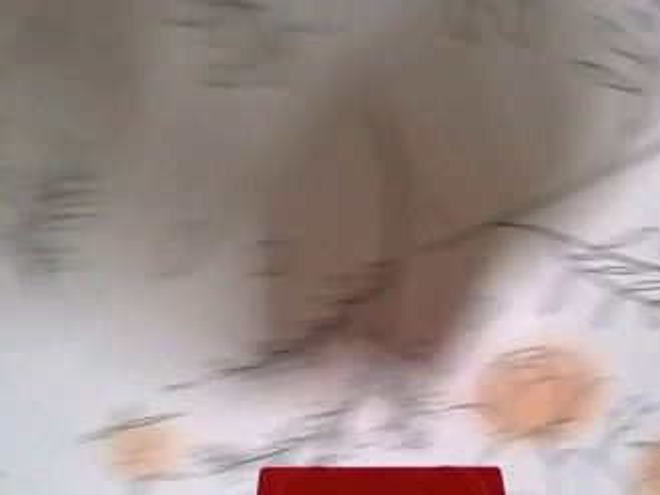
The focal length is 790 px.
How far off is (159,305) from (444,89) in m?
0.051

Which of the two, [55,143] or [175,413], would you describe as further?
[175,413]

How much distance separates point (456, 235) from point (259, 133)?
0.029 m

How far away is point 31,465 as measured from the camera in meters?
0.139

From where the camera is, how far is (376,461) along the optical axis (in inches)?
5.26

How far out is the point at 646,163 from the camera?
9.4 cm

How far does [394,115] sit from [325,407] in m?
0.053

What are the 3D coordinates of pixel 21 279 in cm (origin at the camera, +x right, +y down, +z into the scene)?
(-4.3, 0.5, 11.2)

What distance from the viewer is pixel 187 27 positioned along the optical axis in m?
0.087

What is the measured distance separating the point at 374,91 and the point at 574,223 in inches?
1.26

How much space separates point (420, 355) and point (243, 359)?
0.027 meters

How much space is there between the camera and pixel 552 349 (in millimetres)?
114

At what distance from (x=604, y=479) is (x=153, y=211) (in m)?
0.090

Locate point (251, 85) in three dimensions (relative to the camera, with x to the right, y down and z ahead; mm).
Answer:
(-9, -18, 91)

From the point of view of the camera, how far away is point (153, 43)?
8.9 cm

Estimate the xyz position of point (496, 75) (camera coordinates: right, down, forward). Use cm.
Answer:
(1.9, -1.9, 8.8)

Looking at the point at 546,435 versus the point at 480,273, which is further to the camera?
the point at 546,435

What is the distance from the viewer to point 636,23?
8.3 cm

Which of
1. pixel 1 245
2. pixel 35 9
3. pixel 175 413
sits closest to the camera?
pixel 35 9

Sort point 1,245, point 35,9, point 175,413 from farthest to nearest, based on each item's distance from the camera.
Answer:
point 175,413
point 1,245
point 35,9

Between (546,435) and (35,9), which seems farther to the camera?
(546,435)

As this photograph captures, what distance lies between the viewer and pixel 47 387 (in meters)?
0.126

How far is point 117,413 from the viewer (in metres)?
0.129
